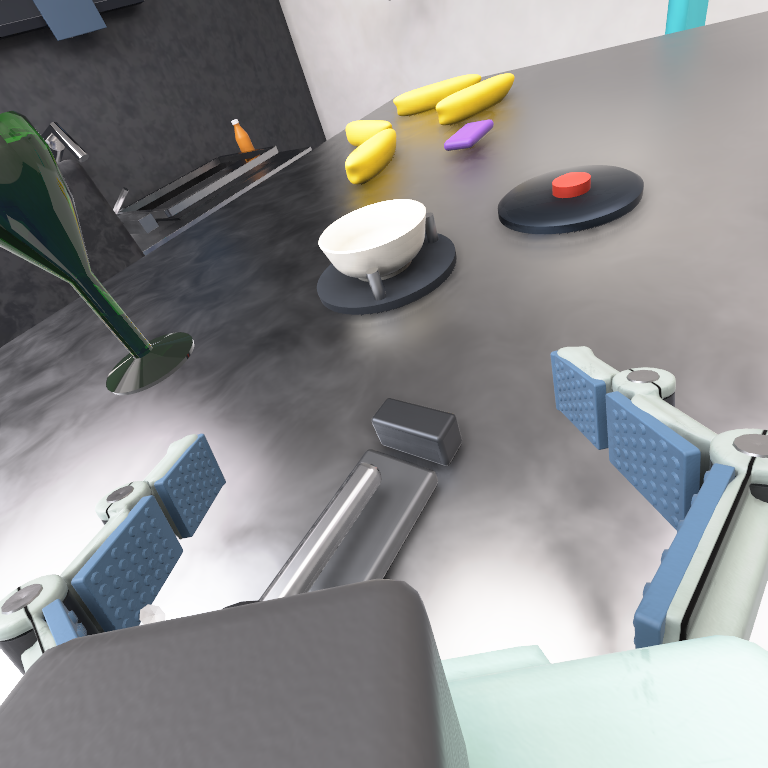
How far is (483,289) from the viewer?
0.38 meters

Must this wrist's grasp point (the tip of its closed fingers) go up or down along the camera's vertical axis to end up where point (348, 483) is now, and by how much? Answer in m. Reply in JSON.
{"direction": "down", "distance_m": 0.037}

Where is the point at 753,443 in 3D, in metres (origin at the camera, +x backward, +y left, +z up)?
(-0.089, -0.076, -0.012)

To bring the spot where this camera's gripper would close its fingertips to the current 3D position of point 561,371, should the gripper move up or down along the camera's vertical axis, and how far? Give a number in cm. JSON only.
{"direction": "up", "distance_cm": 1.9}

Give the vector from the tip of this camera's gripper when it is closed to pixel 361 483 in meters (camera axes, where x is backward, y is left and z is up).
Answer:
(-0.047, 0.009, -0.036)

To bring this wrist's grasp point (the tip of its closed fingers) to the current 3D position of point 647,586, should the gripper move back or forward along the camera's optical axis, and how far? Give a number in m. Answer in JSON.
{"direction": "back", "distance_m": 0.103}

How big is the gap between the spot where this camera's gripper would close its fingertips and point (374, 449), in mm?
111

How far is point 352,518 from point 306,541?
0.080 feet

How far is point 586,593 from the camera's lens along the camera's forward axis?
185 mm

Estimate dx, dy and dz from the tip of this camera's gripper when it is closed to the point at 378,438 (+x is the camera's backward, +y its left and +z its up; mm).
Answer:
(-113, 2, -22)

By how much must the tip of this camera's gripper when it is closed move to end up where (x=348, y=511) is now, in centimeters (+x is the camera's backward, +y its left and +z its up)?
(-3.9, 1.5, -4.8)

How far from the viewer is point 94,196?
121.8cm

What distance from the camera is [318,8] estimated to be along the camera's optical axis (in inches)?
94.17

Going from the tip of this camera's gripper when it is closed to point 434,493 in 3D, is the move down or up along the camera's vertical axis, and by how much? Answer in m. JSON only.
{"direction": "down", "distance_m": 0.047}

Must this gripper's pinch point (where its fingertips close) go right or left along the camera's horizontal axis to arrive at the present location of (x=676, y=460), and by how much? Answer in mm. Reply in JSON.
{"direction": "right", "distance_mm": 68}

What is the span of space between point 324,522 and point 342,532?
0.40 inches

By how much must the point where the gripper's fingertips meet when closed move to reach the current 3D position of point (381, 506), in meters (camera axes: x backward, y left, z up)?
(-0.060, -0.001, -0.052)

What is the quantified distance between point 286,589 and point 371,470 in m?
0.07

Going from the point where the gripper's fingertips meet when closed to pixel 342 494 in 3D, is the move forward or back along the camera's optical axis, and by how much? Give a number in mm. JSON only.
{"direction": "forward", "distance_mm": 44}

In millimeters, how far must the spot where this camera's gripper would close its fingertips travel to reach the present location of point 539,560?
105
